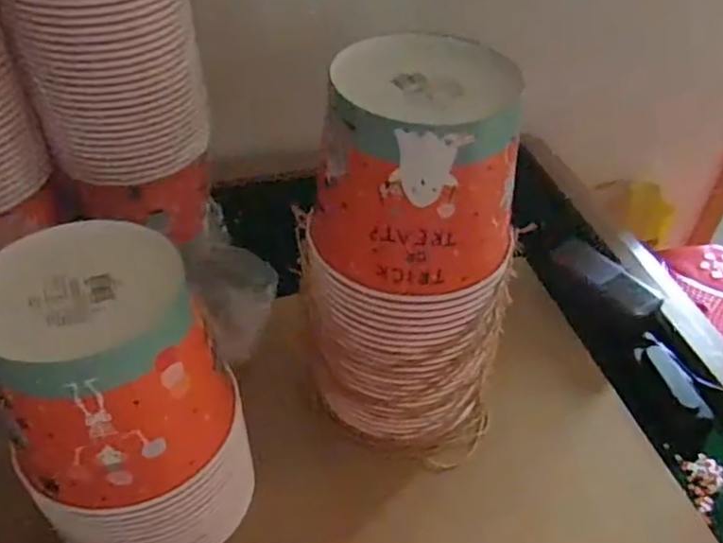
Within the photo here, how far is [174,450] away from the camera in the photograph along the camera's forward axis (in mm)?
430

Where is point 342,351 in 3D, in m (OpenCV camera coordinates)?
(-0.015, 0.070, 0.546)

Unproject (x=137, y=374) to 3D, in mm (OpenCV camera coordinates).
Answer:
(-132, 63, 388)

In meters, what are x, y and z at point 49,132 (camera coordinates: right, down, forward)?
(-0.301, -0.130, 0.656)

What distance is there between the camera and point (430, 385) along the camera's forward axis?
54.0 centimetres

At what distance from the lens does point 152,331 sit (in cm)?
39.3

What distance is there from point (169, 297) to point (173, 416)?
7.6 centimetres

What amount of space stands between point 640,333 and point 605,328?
0.118 ft

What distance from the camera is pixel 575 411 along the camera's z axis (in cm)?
63.0

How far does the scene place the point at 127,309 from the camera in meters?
0.40

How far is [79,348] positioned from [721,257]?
102.4cm

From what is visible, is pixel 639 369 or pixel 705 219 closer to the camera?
pixel 639 369

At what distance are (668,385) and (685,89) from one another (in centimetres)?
81.9

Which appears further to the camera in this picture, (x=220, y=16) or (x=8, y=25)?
(x=220, y=16)

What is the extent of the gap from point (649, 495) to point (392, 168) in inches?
15.15

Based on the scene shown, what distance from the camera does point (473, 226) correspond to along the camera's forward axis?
0.46 meters

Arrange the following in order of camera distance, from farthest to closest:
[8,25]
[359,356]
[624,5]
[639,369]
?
[624,5] → [639,369] → [8,25] → [359,356]

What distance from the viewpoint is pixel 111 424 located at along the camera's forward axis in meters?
0.39

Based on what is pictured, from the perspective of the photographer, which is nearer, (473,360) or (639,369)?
(473,360)

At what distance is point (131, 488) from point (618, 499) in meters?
0.41

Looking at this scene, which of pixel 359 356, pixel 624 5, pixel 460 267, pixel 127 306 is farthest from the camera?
pixel 624 5

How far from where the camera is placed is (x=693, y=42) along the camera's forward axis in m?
1.20

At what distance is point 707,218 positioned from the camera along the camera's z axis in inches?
54.23
